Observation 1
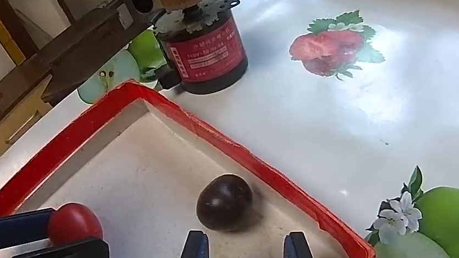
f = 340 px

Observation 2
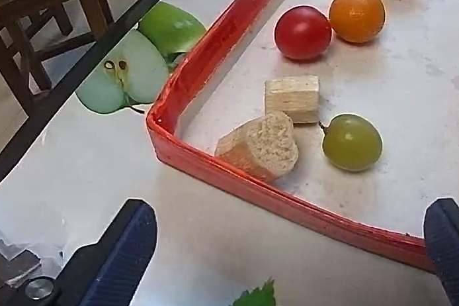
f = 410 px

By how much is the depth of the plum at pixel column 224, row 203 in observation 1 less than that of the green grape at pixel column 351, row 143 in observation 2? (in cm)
2.9 centimeters
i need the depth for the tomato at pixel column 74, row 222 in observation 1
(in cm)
16.3 centimeters
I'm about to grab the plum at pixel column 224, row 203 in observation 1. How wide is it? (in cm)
2.7 centimeters
